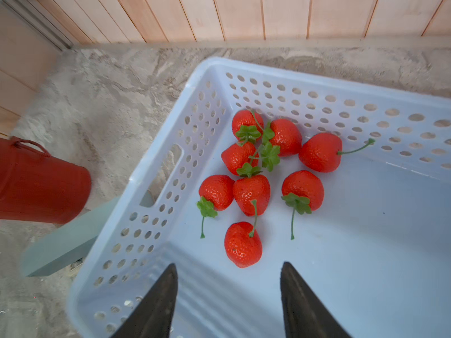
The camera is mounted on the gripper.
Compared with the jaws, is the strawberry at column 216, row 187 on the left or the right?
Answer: Confirmed: left.
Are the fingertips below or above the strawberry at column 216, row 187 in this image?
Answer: The fingertips appear below the strawberry at column 216, row 187 in the image.
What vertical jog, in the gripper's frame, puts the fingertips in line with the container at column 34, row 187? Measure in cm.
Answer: In gripper coordinates, the vertical correction needed to align with the container at column 34, row 187 is 3.8 cm down.
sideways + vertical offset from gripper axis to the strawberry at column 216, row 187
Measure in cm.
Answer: Go 1.7 cm to the left and 2.1 cm down.
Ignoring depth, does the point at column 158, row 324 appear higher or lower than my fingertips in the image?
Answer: In the image, the point at column 158, row 324 appears lower than the fingertips.
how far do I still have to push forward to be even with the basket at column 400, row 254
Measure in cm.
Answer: 5.7 cm or so.
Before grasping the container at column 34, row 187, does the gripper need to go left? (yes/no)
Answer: Yes
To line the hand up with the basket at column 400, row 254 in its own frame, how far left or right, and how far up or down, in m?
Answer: The sideways and vertical offset from the gripper's axis to the basket at column 400, row 254 is 0.151 m to the right and 0.053 m down.
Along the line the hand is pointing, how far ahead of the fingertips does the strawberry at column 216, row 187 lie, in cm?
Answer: 11.1 cm along the approach axis.
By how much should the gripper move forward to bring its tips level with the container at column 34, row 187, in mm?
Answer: 135 mm from the fingertips.
